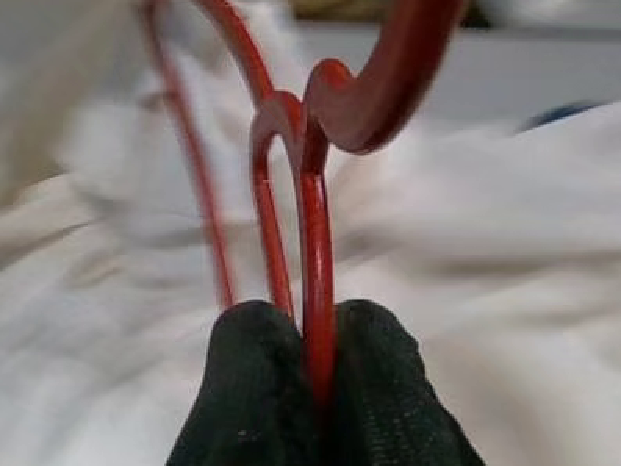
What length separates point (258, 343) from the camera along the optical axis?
7.6 cm

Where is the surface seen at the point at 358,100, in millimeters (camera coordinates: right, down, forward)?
(5, -13, 64)

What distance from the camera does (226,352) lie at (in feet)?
0.252

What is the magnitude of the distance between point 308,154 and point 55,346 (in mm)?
178

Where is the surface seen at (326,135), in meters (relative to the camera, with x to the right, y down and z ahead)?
(0.002, -0.011, 0.076)

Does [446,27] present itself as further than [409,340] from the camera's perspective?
No

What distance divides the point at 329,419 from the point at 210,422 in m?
0.014

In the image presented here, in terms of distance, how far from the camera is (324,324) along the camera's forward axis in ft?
0.267

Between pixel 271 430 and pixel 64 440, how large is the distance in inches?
6.46

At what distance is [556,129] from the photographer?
20.3 cm

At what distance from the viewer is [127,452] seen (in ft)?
0.634

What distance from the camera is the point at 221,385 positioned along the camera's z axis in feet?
0.232

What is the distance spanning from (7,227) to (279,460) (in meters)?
0.226

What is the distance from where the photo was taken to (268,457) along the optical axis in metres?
0.059

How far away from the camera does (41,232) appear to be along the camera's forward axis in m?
0.251

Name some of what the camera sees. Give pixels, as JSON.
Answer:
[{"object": "red hanger", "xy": [313, 240]}]
